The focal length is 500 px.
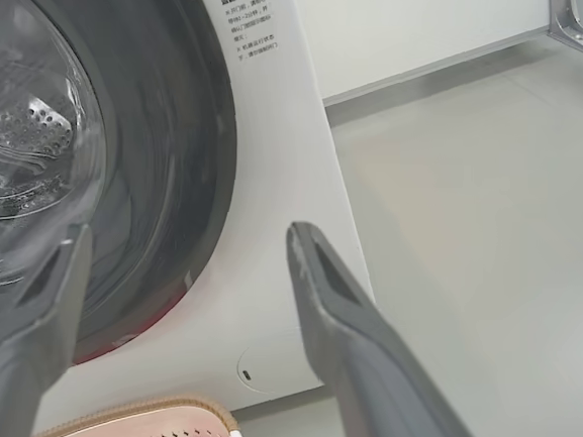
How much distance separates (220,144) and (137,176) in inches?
2.92

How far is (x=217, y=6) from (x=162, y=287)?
0.776 feet

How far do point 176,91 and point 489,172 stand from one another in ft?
2.148

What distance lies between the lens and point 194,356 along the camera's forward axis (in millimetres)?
535

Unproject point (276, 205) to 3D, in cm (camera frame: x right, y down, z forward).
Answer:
(-1.4, -1.2, 45.1)

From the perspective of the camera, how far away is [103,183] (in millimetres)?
399

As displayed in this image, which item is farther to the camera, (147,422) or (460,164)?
(460,164)

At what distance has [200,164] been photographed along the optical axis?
0.383 meters

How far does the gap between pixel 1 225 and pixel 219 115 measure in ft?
0.769

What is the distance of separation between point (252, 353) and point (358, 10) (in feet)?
2.219

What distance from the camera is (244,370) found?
565 mm

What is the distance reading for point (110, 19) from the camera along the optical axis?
1.052ft

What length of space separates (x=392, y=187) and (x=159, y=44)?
634 mm

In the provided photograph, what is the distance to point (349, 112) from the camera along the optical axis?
1.093m

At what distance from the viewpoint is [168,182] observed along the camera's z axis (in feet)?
1.280

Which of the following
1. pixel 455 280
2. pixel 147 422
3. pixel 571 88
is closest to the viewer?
pixel 147 422

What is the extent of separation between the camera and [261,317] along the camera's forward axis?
52.3 centimetres

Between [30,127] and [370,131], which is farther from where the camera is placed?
[370,131]

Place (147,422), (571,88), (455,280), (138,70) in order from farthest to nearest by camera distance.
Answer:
(571,88), (455,280), (147,422), (138,70)

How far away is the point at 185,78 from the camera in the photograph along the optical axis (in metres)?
0.346

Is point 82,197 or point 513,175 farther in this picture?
point 513,175

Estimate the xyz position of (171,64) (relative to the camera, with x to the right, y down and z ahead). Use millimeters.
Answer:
(-84, -108, 340)

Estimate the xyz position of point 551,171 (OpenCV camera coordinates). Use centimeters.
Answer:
(39.2, -7.2, 82.8)
